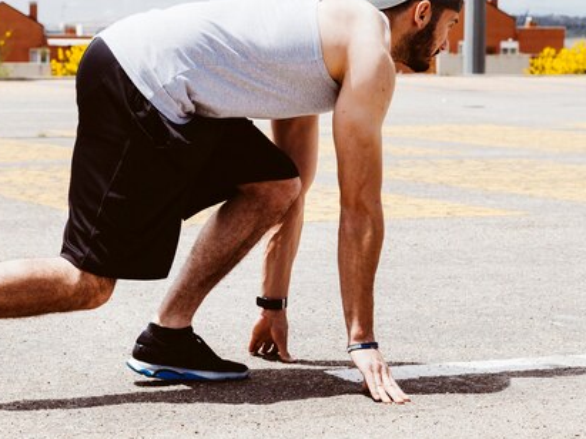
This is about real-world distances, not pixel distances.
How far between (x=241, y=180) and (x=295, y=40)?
50 centimetres

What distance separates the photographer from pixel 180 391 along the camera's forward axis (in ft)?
15.0

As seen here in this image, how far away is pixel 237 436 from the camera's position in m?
4.00

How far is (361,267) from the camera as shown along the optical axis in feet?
14.5

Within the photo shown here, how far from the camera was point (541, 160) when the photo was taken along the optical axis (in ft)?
43.2

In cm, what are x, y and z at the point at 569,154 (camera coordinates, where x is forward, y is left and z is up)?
(1388, -250, 59)

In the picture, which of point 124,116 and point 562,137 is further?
point 562,137

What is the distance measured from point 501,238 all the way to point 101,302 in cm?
408

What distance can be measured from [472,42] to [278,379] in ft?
102

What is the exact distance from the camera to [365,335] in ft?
14.6

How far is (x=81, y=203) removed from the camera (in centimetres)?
426

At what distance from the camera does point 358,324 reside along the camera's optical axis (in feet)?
14.6

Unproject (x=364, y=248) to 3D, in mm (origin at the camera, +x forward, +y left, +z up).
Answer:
(4426, -206, -85)

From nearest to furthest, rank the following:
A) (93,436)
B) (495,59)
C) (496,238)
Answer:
1. (93,436)
2. (496,238)
3. (495,59)

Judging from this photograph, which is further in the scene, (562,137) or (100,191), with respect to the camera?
(562,137)

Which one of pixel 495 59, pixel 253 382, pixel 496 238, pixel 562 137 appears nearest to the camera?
pixel 253 382

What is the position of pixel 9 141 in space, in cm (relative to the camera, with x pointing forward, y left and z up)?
(1527, 285, 78)

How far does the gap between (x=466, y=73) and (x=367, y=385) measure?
103 feet

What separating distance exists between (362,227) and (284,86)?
18.4 inches

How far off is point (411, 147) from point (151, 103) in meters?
10.7

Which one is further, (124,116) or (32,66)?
(32,66)

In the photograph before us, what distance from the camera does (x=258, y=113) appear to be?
14.3 ft

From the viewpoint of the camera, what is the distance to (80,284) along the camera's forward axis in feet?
14.0
